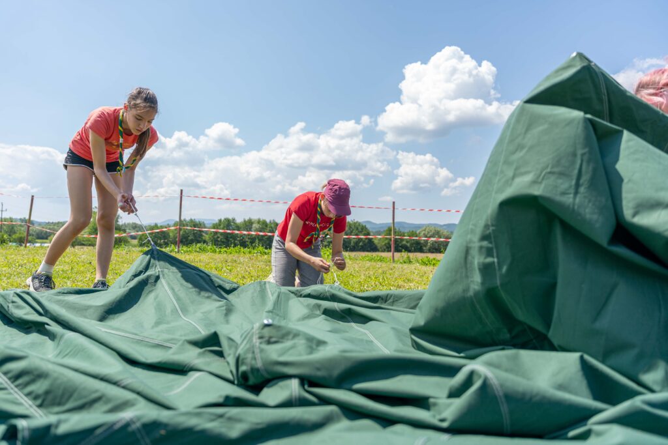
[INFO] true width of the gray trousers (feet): 1.4
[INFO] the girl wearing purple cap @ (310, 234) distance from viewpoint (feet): 15.2
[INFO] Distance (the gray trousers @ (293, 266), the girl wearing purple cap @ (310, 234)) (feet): 1.0
